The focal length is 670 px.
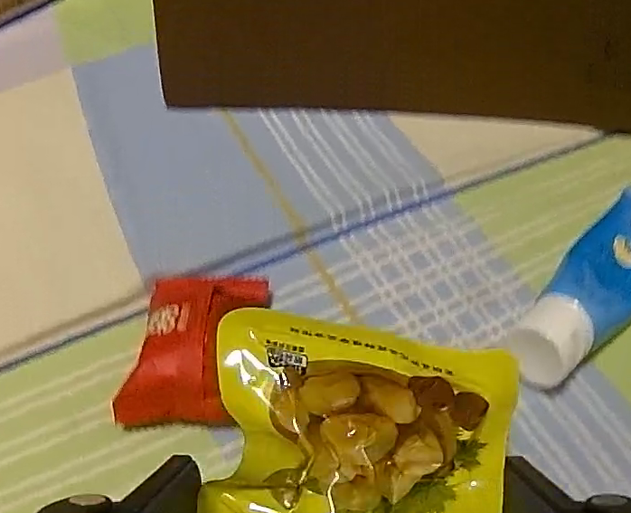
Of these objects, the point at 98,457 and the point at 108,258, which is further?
the point at 108,258

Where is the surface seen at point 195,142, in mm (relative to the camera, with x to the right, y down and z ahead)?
(-59, -56, 325)

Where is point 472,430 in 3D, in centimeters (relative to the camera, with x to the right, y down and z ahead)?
(3.8, 4.2, 15.6)

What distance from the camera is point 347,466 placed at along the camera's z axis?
0.478 feet

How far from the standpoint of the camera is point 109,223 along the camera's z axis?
0.948ft

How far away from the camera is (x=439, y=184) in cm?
31.8

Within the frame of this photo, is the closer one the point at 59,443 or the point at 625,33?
the point at 59,443

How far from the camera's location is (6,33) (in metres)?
0.382

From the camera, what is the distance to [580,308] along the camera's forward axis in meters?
0.242

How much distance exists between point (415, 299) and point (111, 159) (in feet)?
0.522

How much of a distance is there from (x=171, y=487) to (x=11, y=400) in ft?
0.452

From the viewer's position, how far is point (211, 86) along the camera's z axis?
328mm

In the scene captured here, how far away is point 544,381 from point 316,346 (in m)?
0.118

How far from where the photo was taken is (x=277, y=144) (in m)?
0.327

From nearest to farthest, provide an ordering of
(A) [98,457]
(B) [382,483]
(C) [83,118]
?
(B) [382,483], (A) [98,457], (C) [83,118]

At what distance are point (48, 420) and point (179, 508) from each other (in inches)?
4.94

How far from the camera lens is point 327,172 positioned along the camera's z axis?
1.041ft

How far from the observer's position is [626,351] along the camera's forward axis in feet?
0.858

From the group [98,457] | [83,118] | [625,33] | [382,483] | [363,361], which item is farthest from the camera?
[83,118]

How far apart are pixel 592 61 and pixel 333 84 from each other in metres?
0.134

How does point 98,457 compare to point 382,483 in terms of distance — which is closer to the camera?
point 382,483

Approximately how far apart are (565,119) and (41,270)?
10.95 inches

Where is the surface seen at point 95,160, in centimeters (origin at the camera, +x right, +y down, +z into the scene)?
(-10.7, -4.7, 31.4)
